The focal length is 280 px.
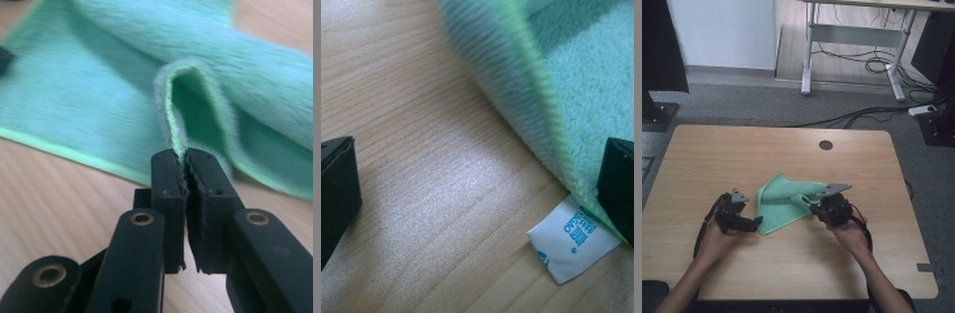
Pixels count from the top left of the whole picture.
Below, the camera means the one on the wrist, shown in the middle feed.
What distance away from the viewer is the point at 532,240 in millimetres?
95

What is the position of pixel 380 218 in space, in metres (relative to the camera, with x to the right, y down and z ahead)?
(-0.033, 0.021, 0.095)

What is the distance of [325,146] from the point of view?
79 millimetres

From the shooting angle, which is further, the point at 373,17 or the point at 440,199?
the point at 373,17

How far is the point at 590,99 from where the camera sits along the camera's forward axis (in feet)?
0.36

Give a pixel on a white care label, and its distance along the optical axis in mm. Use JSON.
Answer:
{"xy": [570, 238], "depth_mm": 94}

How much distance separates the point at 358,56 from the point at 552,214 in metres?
0.10

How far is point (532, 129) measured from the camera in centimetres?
9.4

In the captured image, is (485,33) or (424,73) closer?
(485,33)

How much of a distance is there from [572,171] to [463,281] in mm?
49

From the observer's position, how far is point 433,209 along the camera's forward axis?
3.85 inches

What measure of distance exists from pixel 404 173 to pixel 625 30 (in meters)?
0.12

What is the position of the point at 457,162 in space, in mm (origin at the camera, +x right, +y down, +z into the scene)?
(-8, 2, 106)

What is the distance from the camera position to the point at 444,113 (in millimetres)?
114

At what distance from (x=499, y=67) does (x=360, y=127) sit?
0.192 feet

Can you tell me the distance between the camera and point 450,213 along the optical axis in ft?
0.32

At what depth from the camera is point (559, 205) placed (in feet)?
0.33

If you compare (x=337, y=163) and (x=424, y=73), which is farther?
(x=424, y=73)
